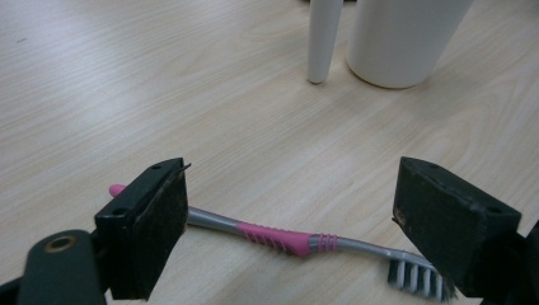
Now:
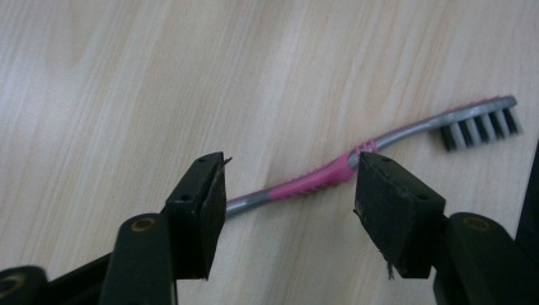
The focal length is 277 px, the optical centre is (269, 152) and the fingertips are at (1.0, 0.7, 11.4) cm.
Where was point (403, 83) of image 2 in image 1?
[382, 215]
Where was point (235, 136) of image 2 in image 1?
[242, 177]
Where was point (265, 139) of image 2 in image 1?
[261, 191]
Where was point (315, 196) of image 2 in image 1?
[269, 252]
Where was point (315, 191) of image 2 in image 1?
[273, 247]
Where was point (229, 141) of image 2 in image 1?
[235, 178]
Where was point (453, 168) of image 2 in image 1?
[388, 300]
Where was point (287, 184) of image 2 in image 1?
[255, 226]
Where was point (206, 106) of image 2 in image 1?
[237, 148]
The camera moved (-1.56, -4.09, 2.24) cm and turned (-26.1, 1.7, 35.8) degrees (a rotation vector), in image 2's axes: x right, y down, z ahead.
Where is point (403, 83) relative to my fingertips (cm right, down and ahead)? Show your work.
In image 1: (382, 215)
Lens distortion: small
With the camera's turn undone = (382, 215) rotated by (26.1, -1.7, -35.8) degrees = (355, 15)
Parallax in y = 15 - 83 = -68 px
Pixels from centre = 15 - 152 = -137 px
Depth = (focal length * move down - pixels from centre * move ahead) / parallax = (277 * (-4.09) - (-137) * 2.24) / (-68) = (-1132.93 - (-306.88)) / (-68) = -826.05 / (-68) = 12.1 cm
Right of the camera = (x - centre x) * depth / focal length = (403 - 269) * 12.1 / 277 = 5.9 cm
Down from the camera = (y - centre y) * depth / focal length = (83 - 152) * 12.1 / 277 = -3.0 cm
From the fingertips = (right, down, depth) - fingertips = (5.9, -3.0, 12.1) - (1.0, 0.7, 11.4) = (4.9, -3.7, 0.7) cm
If I closed now, would that point be between the fingertips? no
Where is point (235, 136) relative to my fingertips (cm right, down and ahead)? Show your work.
In image 1: (242, 177)
Lens distortion: small
With the camera's turn undone = (242, 177) rotated by (26.1, -1.7, -35.8) degrees = (213, 70)
Parallax in y = 70 - 136 = -66 px
Pixels from centre = 70 - 152 = -82 px
Depth = (focal length * move down - pixels from centre * move ahead) / parallax = (277 * (-4.09) - (-82) * 2.24) / (-66) = (-1132.93 - (-183.68)) / (-66) = -949.25 / (-66) = 14.4 cm
Right of the camera = (x - centre x) * depth / focal length = (235 - 269) * 14.4 / 277 = -1.8 cm
Down from the camera = (y - centre y) * depth / focal length = (136 - 152) * 14.4 / 277 = -0.8 cm
From the fingertips = (right, down, depth) - fingertips = (-1.8, -0.8, 14.4) - (1.0, 0.7, 11.4) = (-2.8, -1.5, 3.0) cm
If I closed now, would that point be between the fingertips? no
